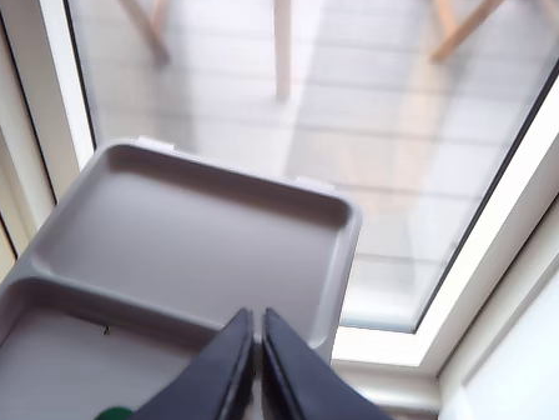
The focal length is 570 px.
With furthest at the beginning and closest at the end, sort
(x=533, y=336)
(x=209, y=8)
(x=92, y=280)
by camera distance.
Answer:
(x=533, y=336)
(x=209, y=8)
(x=92, y=280)

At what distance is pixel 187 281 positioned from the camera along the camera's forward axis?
44.6 centimetres

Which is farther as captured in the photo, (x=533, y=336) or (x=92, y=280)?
(x=533, y=336)

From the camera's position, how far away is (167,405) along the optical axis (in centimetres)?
8.7

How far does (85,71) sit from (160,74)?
9.0 centimetres

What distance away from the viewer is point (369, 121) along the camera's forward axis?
2.420 ft

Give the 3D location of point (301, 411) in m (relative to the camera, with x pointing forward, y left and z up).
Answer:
(0.086, -0.003, -0.030)

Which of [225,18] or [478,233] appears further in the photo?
[478,233]

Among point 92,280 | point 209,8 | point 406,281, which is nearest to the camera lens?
point 92,280

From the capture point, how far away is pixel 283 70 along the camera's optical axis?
0.673m

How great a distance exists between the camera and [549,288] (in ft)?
2.511

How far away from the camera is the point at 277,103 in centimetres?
71.1

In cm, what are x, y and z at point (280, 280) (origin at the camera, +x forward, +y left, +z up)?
(45.5, 0.0, -5.7)

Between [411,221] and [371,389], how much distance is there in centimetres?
37.4

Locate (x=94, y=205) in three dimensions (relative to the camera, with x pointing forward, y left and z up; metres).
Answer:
(0.489, 0.162, 0.004)

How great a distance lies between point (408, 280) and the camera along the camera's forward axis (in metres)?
1.013

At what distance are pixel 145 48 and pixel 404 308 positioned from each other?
0.698 meters

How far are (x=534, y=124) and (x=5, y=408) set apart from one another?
649 mm

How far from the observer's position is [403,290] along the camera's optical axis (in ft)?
3.408

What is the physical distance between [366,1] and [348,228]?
26.2 cm

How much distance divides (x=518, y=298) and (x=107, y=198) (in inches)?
23.69

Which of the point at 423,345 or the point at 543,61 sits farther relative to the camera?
the point at 423,345

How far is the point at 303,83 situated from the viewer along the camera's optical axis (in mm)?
689
